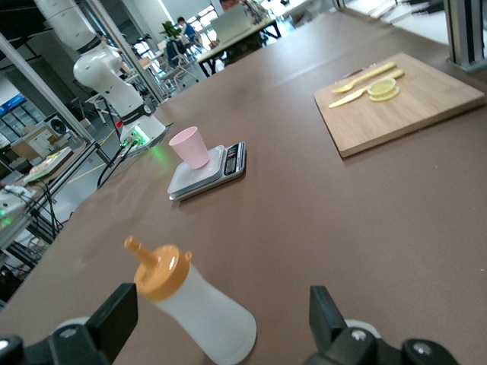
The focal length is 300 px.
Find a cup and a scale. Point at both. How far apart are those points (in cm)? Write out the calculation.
Cup: at (186, 144), depth ≈ 67.1 cm
Scale: at (225, 165), depth ≈ 70.0 cm
Gap in the image plane ≈ 9.8 cm
Depth gap = 70.0 − 67.1 = 2.9 cm
Straight-line distance = √(gap in the image plane² + depth gap²) = √(9.8² + 2.9²) = 10.2 cm
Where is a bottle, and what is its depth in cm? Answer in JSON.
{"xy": [222, 327], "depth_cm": 32.2}
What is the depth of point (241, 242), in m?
0.498
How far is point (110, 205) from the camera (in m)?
0.921
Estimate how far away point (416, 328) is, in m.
0.281
